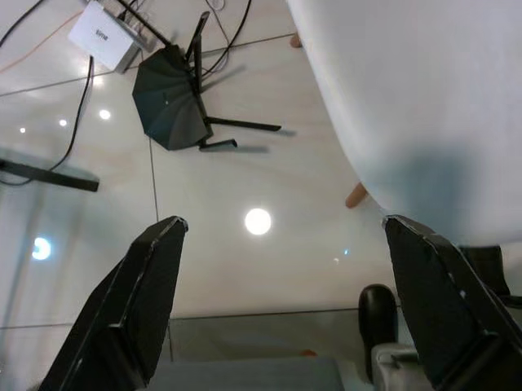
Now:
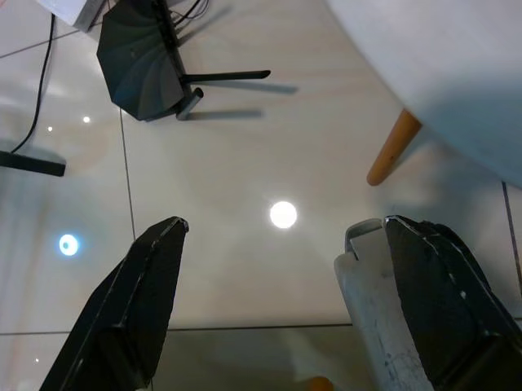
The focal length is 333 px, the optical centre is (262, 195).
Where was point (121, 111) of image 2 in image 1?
[150, 141]
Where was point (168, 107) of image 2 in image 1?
[194, 142]
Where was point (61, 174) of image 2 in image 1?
[95, 190]
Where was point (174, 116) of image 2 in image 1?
[196, 148]
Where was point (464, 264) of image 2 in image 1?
on the gripper
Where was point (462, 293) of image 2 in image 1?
on the gripper
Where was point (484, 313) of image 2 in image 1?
on the gripper
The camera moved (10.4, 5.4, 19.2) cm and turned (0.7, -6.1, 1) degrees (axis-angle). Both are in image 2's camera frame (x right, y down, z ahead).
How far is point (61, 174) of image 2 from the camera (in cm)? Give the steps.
Match in image 1: (95, 190)
Lens distortion: small
With the camera's turn undone = (95, 190) rotated by (-0.7, 6.1, -1) degrees = (137, 197)
Disparity in x = 137 - 61 = 76 px
Pixels from centre = 137 - 262 = -125 px
Depth = (focal length · move right - pixels from centre · move ahead) / disparity = (333 · 10.4 - (-125) · 19.2) / 76 = (3463.2 - (-2400)) / 76 = 5863.2 / 76 = 77.1 cm
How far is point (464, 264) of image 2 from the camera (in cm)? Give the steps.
Match in image 1: it moves with the camera, so can't triangulate
Depth by eye ≈ 7.5 cm
